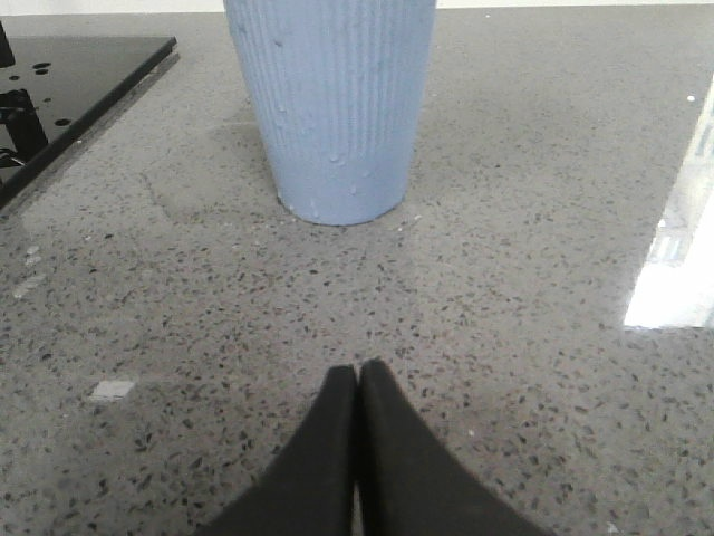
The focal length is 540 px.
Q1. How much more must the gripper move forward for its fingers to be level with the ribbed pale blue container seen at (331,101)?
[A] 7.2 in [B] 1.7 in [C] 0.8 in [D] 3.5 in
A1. D

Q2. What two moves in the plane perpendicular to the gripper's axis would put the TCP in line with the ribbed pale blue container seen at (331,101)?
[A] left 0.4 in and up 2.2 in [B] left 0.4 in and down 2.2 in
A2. A

